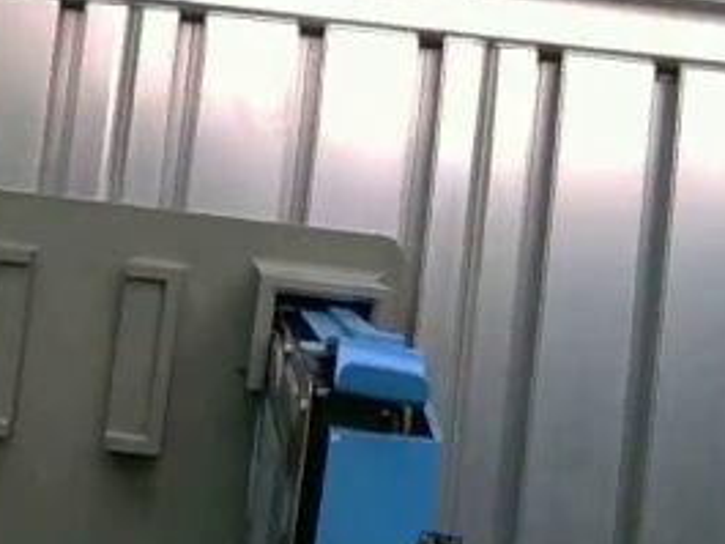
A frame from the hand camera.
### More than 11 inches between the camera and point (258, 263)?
Yes.

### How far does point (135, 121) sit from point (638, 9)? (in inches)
About 6.8 inches.

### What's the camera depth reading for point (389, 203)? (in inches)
About 14.1 inches.

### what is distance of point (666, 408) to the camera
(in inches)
About 14.7 inches.

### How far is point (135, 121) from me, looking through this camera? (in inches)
About 13.7 inches.

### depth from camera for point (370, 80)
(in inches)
About 14.0 inches.

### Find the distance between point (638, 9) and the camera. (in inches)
About 14.3 inches.

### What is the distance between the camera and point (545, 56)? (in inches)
About 14.4 inches.

